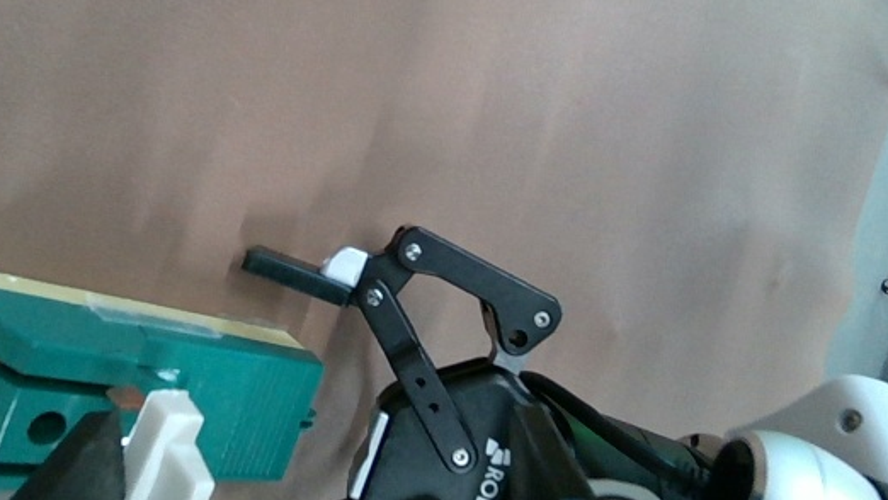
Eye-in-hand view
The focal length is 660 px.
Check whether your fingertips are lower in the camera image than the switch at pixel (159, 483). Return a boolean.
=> False
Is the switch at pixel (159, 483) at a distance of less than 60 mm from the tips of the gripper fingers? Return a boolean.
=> True
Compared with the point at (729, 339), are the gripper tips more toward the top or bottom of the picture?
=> Bottom
